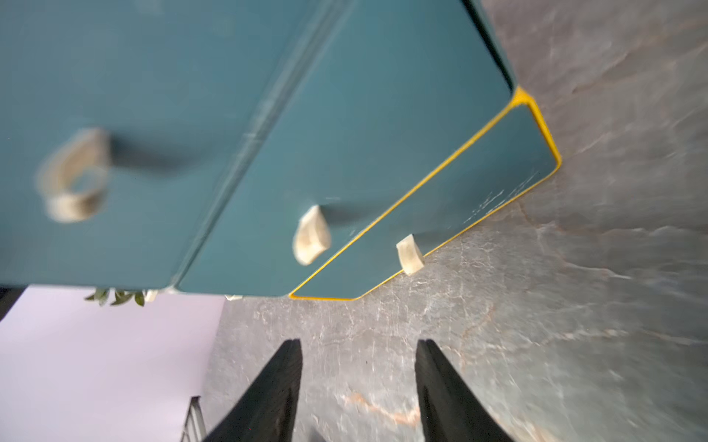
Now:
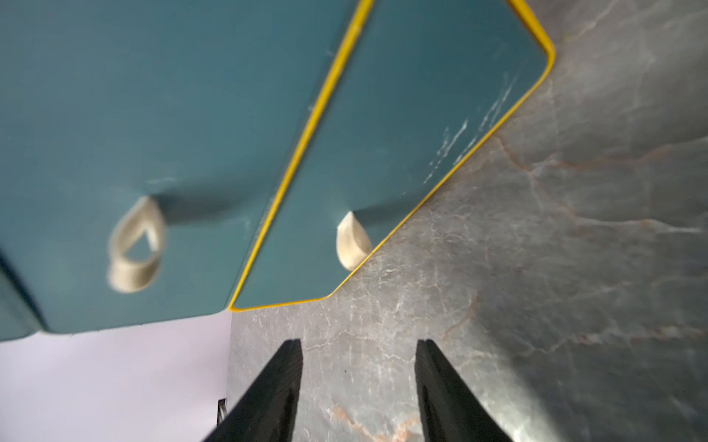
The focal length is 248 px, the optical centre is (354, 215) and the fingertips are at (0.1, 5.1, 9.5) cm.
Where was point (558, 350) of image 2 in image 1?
[547, 343]
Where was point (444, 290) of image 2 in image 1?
[467, 300]
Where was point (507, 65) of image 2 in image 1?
[534, 164]
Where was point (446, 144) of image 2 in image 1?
[486, 201]
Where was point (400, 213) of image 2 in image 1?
[439, 240]
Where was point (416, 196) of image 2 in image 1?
[455, 231]
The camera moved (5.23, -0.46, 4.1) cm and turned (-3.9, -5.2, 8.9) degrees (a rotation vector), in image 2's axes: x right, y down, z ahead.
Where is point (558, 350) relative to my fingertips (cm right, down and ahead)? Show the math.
Match in image 1: (547, 343)
Lens distortion: small, but non-square pixels can throw off triangulation
Depth ≈ 8.1 cm
Right of the camera ≈ 6.6 cm
Down from the camera ≈ 4.1 cm
From the fingertips = (right, down, depth) − fingertips = (6.6, 4.1, 8.1) − (0.1, 5.1, 9.5) = (6.5, -1.0, -1.4) cm
Is that point where the fingertips would close? no
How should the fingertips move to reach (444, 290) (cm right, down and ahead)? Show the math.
Match in image 1: (467, 300)
Lens distortion: small
With the camera's turn undone = (467, 300) rotated by (3.9, 5.2, -8.9) degrees = (504, 265)
Disparity in x = 504 − 444 = 60 px
Pixels from centre = 504 − 354 = 150 px
Depth = (focal length × move right − pixels from centre × move ahead) ÷ disparity = (248 × 5.23 − 150 × 4.1) ÷ 60 = (1297.04 − 615) ÷ 60 = 682.04 ÷ 60 = 11.4 cm
Right of the camera ≈ 4.1 cm
Down from the camera ≈ 3.2 cm
From the fingertips = (right, down, depth) − fingertips = (4.1, 3.2, 11.4) − (0.1, 5.1, 9.5) = (4.0, -1.9, 1.9) cm
Is that point where the fingertips would close? no
